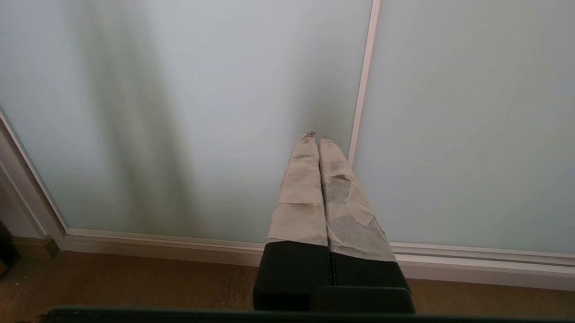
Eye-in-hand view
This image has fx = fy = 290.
which farther the spot at pixel [179, 134] vs the spot at pixel [174, 266]: the spot at pixel [174, 266]
the spot at pixel [246, 255] vs the spot at pixel [422, 21] nearer: the spot at pixel [422, 21]
far object the spot at pixel [382, 15] vs the spot at pixel [74, 94]: the spot at pixel [74, 94]
distance camera to the spot at pixel [37, 173]: 74.2 cm
distance from the spot at pixel [246, 255] to the spot at pixel [37, 173]: 58.4 cm
